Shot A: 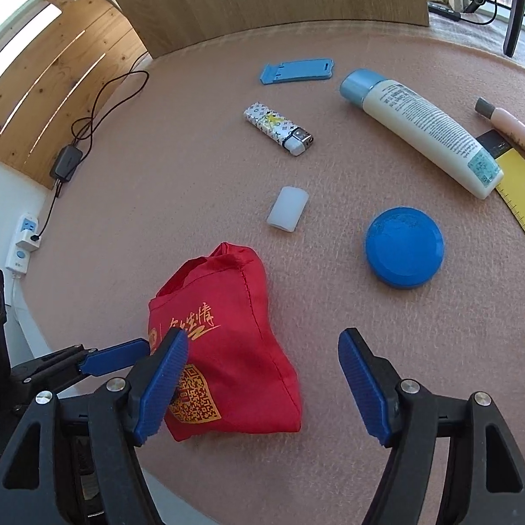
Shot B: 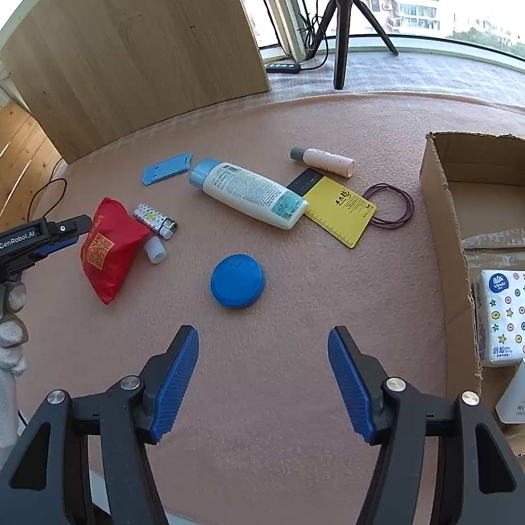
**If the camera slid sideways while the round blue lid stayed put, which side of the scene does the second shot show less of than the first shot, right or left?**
left

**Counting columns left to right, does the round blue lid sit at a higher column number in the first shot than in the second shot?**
yes

